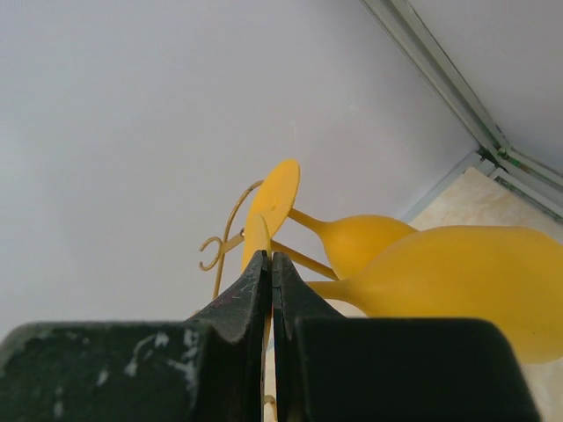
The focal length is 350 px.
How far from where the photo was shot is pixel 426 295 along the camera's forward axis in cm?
16.7

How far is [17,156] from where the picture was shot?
1.443 ft

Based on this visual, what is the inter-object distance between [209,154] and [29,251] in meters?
0.31

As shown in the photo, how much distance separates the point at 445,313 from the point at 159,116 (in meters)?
0.41

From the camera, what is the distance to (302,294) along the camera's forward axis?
98mm

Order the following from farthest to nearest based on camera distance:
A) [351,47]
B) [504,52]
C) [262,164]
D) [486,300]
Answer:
1. [262,164]
2. [351,47]
3. [504,52]
4. [486,300]

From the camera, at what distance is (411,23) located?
41.5 centimetres

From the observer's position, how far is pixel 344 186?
57.0 centimetres

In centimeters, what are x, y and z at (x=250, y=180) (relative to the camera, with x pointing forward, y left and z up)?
(52.9, 4.8, 5.1)

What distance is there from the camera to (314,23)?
0.42 metres

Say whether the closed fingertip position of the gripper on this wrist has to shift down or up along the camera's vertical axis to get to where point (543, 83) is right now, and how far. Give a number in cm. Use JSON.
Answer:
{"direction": "up", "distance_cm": 15.0}

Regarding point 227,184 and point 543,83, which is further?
point 227,184

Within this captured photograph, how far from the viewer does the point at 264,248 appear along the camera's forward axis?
155mm

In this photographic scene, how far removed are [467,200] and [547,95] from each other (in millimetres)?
210

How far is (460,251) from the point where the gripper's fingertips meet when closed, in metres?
0.10

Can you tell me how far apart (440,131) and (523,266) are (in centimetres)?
42.3

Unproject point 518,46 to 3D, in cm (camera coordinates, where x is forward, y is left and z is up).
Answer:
(32.0, -22.3, 15.8)

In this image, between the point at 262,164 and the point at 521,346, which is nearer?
the point at 521,346

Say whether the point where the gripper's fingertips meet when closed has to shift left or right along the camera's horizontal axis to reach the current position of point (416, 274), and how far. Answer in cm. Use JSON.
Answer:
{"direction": "right", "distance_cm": 7.1}

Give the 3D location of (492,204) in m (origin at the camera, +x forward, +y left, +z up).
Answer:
(0.498, -0.307, 0.014)

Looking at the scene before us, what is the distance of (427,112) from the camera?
52.4 centimetres

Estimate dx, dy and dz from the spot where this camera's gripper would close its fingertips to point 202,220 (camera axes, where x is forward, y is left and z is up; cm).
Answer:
(40.1, 12.2, 1.0)

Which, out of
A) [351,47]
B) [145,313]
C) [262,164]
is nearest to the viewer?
[351,47]

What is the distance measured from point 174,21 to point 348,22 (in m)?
0.21

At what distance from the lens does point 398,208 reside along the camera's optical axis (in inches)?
24.22

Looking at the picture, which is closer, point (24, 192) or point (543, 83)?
point (543, 83)
